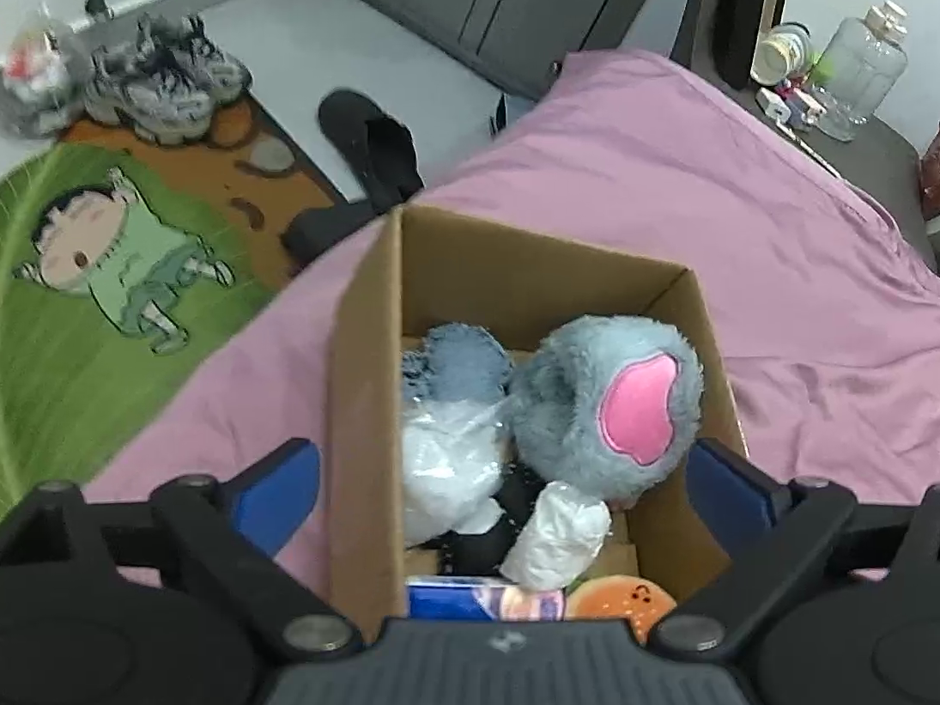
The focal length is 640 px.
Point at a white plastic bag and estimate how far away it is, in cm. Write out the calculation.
Location: (452, 440)
Edge pixels: (454, 401), (454, 527)
Apparent size = 527 − 401 = 126 px
True size ≈ 5.6 cm
Distance from the camera = focal length × true size / apparent size = 640 × 5.6 / 126 = 28.4 cm
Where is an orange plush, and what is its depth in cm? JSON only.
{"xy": [615, 595], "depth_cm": 26.6}
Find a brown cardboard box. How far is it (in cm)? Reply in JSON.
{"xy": [433, 266], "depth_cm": 29.9}
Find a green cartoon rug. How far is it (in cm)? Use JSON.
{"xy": [90, 282], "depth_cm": 76.3}
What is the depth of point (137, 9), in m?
1.027
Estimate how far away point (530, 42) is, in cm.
133.1
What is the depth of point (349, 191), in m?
1.049
